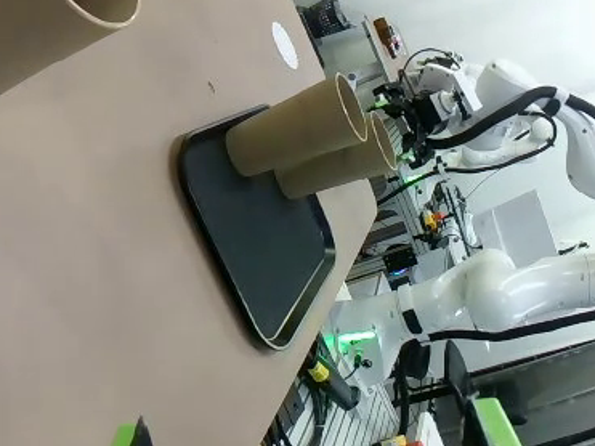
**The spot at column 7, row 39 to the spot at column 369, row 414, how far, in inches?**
45.2 in

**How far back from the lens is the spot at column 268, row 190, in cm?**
77.1 cm

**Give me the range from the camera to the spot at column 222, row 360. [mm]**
549 mm

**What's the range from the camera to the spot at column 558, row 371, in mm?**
4005 mm

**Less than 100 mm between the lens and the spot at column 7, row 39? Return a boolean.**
false

